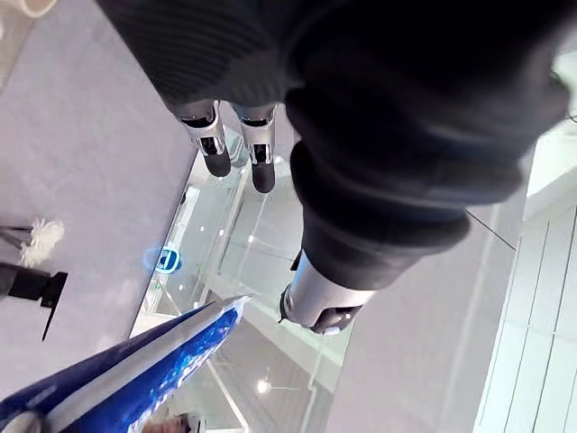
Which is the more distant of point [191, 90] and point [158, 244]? Point [158, 244]
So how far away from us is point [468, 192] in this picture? 6.2 centimetres
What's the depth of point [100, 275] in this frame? 48.8 centimetres
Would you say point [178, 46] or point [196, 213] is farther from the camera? Point [196, 213]
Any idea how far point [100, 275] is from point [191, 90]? 52.9 centimetres
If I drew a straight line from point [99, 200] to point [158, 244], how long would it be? 12.5 centimetres
